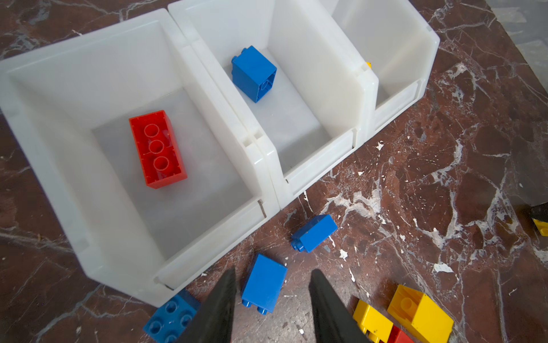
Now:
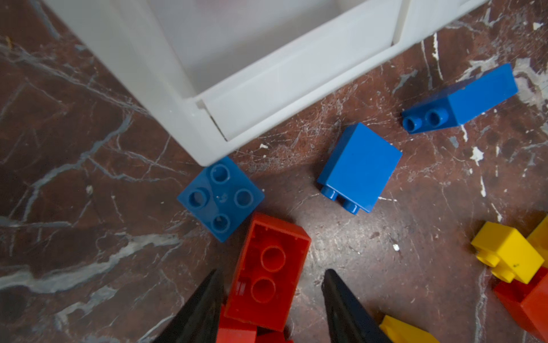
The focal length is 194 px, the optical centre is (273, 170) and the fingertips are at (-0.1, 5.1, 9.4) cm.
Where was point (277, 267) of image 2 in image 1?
out of view
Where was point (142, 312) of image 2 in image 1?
out of view
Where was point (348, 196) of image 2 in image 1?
[257, 303]
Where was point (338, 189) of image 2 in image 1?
[250, 300]
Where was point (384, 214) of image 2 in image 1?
[290, 307]
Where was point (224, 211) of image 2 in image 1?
[173, 333]
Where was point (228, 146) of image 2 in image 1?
[175, 292]
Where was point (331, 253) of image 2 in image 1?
out of view
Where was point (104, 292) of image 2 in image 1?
out of view
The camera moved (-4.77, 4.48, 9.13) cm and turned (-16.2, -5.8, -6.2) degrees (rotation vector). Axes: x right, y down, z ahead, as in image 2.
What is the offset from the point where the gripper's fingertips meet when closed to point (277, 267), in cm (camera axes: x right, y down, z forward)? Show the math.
Match in image 1: out of view, so can't triangulate
Estimated depth: about 10.1 cm
Right of the camera: about 0.2 cm
Down from the camera: about 4.8 cm
From the fingertips = (right, down, depth) - fingertips = (0.2, 4.8, 10.1) - (-0.1, 5.1, 9.4) = (0.3, -0.3, 0.7) cm
Would the fingertips close on that exact spot? maybe
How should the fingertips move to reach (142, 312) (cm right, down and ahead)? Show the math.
Match in image 1: out of view, so can't triangulate
Estimated depth: about 11.6 cm
Right of the camera: about -7.9 cm
Down from the camera: about 8.0 cm
From the fingertips = (right, down, depth) - fingertips = (-7.9, 8.0, 11.6) - (-0.1, 5.1, 9.4) = (-7.8, 2.9, 2.2) cm
Would the fingertips close on that exact spot? no
